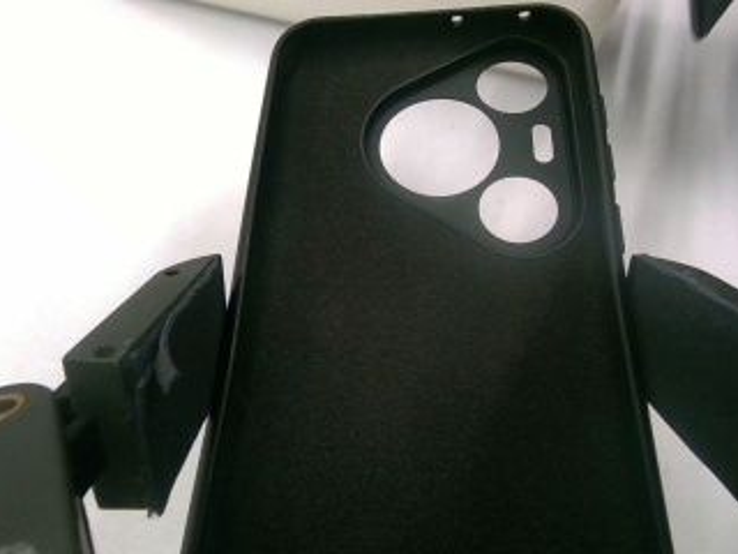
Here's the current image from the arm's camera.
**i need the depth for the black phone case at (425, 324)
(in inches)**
The camera sees the black phone case at (425, 324) at a depth of 3.6 inches.

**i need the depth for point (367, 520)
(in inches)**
The camera sees point (367, 520) at a depth of 3.2 inches.

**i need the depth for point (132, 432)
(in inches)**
The camera sees point (132, 432) at a depth of 2.6 inches.

